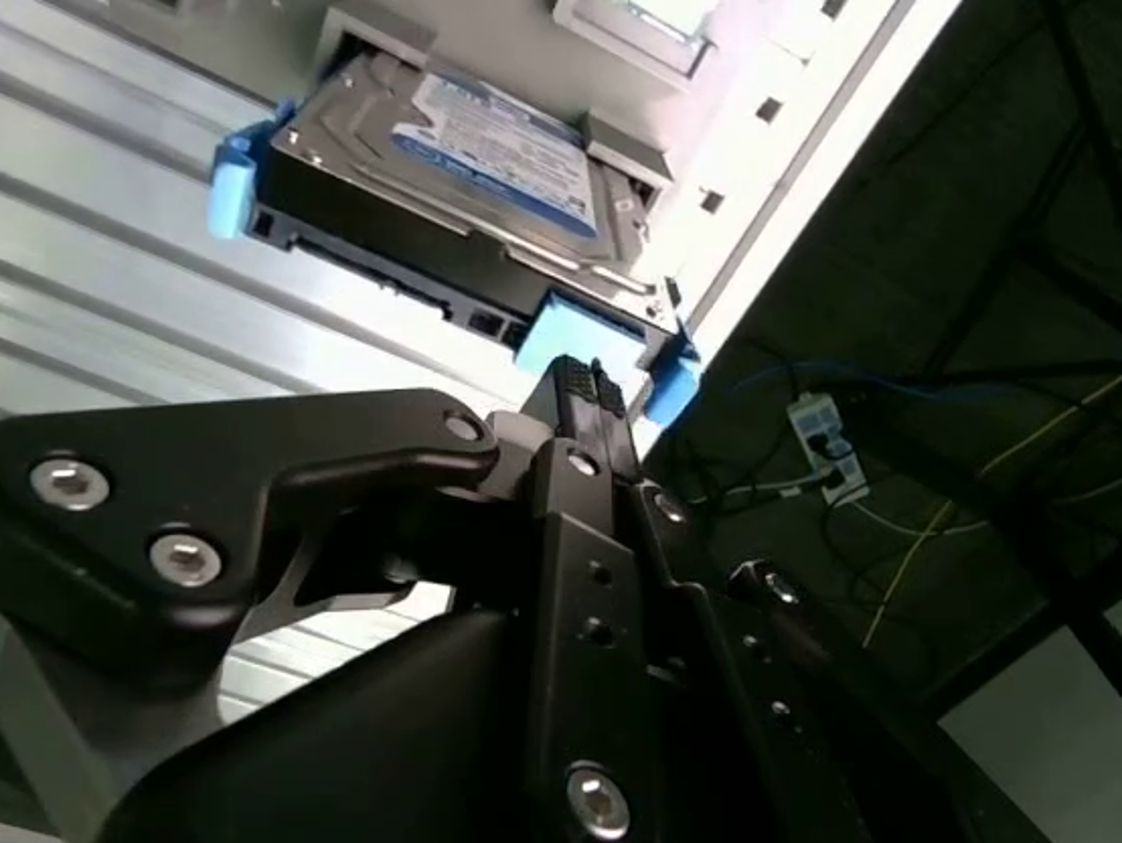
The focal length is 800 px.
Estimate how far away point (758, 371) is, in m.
1.290
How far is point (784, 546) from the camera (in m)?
1.489
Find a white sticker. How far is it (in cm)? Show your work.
Position in the image: (483, 136)
Edge pixels: (416, 104), (589, 188)
Size in pixels = sqrt((589 - 416)^2 + (188 - 104)^2) = 192 px
Physical size ≈ 5.6 cm
Depth = focal length * physical size / size in pixels = 800 * 5.6 / 192 = 23.3 cm
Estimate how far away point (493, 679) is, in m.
0.083
